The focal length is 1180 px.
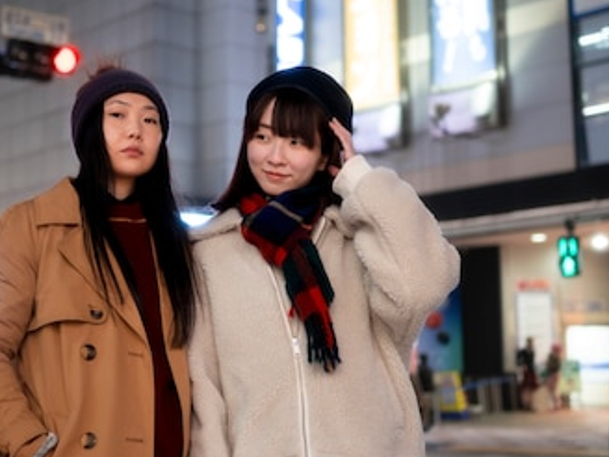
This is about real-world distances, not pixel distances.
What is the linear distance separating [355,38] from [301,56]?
1.82m

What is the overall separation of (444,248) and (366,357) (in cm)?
33

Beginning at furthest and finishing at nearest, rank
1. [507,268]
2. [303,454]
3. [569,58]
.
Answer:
[507,268] > [569,58] > [303,454]

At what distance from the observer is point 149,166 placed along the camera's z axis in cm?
318

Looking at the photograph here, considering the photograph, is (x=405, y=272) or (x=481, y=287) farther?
(x=481, y=287)

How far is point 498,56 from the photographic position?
28.3m

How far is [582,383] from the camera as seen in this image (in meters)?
34.0

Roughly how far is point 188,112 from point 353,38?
1108cm

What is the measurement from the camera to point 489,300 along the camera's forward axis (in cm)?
3292

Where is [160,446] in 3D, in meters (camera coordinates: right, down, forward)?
(-0.35, 0.53, 2.88)

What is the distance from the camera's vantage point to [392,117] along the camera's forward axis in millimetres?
30235

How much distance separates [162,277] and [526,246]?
101 ft

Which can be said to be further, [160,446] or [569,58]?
[569,58]

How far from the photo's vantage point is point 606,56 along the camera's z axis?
26437 millimetres

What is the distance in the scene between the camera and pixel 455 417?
30.2m

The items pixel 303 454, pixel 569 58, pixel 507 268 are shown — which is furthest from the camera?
pixel 507 268

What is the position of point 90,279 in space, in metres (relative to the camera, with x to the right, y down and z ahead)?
(-0.53, 0.13, 2.91)

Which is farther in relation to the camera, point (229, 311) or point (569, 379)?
point (569, 379)

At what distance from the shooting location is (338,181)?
9.60 ft

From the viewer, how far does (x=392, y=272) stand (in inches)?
112

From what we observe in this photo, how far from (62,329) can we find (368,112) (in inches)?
1118

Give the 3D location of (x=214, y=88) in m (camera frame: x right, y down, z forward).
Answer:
(-3.11, -4.84, 40.51)

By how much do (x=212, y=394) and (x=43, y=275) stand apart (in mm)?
513
